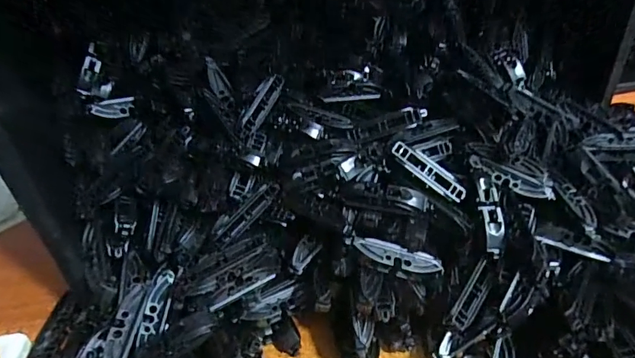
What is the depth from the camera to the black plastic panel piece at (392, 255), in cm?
36.0
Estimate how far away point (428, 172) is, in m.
0.396
